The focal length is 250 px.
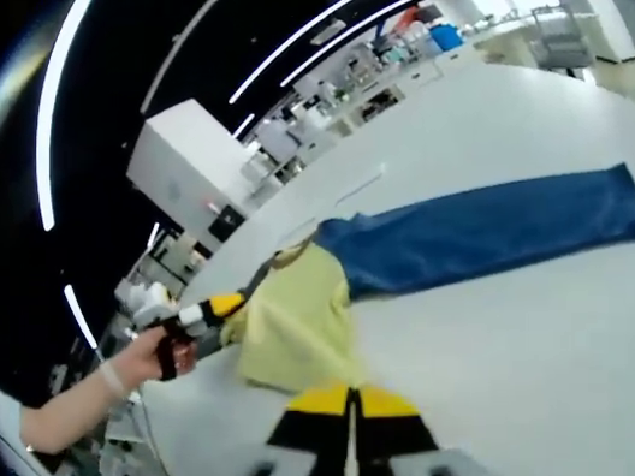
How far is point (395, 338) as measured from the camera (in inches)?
6.87

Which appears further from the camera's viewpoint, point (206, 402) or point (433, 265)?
point (206, 402)

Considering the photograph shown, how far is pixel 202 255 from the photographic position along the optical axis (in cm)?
360.3

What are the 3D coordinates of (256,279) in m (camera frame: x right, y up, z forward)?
(-0.132, -0.087, 0.533)

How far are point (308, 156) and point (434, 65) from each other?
1.49m

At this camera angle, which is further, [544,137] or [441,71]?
[441,71]

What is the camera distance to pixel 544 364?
81 mm

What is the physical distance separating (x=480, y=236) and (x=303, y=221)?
41.9cm

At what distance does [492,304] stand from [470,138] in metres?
0.29

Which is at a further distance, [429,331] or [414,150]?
[414,150]

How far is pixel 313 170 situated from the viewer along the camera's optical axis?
92.5cm

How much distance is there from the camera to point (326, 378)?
19.4cm

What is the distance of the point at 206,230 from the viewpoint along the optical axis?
316.6 centimetres

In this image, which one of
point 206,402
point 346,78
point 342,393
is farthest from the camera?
point 346,78

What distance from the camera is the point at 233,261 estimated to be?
87.0 centimetres

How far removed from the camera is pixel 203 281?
1138mm

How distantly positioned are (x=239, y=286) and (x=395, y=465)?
23.53 inches

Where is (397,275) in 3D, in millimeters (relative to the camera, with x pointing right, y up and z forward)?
(74, -35, 225)

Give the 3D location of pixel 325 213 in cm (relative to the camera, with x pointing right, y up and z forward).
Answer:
(1.5, 4.9, 50.2)

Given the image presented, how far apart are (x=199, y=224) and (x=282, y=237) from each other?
9.679 ft

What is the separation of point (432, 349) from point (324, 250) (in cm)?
23.2

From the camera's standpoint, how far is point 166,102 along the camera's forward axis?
2852 mm

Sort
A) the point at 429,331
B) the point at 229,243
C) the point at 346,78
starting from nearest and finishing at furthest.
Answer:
1. the point at 429,331
2. the point at 229,243
3. the point at 346,78
